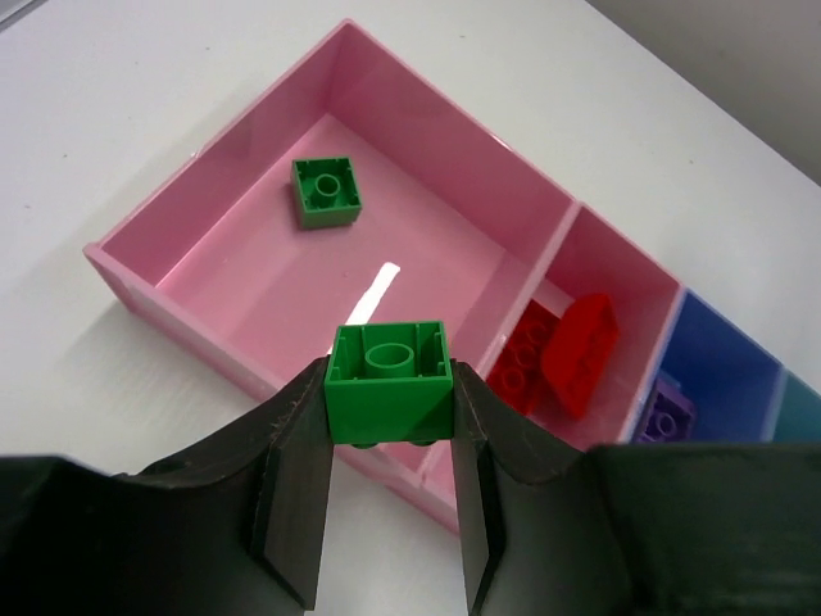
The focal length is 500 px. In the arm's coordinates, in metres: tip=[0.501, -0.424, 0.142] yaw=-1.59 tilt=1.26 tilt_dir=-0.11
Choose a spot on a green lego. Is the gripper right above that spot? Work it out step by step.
Green lego: pixel (389, 379)
Spot straight below the gripper: (392, 371)
Gap right in the picture: about -0.007 m
Gap up in the picture: about -0.008 m
Picture right, in the arm's axes = (cos(yaw), sin(yaw)) = (cos(-1.59), sin(-1.59)) = (-0.019, -1.000)
Picture up, in the arm's axes = (-sin(yaw), cos(yaw)) = (1.000, -0.019)
Move = gap right * picture right + gap up * picture up = -0.007 * (-0.019, -1.000) + (-0.008) * (1.000, -0.019) = (-0.008, 0.007) m
Target = tip + move = (0.501, -0.424) + (-0.008, 0.007) = (0.493, -0.417) m
Distance to move = sqrt((-0.008)^2 + 0.007^2) = 0.011 m
Lined up (within 0.02 m)? 0.011 < 0.02, so yes
